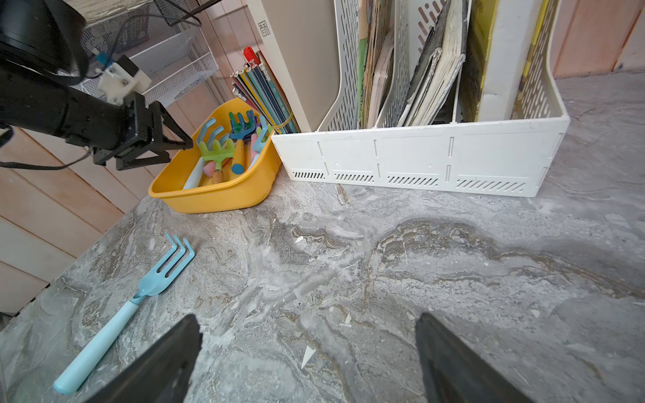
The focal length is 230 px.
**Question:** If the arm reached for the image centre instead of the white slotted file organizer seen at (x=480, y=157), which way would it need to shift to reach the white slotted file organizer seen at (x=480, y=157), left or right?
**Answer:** right

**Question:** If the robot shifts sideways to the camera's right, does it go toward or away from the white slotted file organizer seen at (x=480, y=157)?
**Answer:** toward

